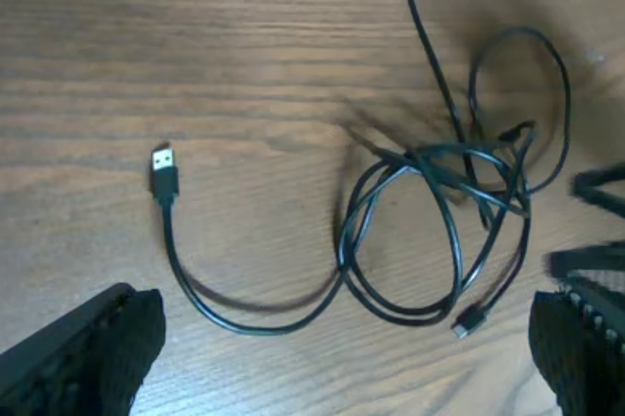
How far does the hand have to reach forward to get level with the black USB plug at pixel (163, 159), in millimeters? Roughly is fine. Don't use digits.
one hundred ninety-three millimetres
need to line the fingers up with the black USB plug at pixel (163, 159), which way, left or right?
left
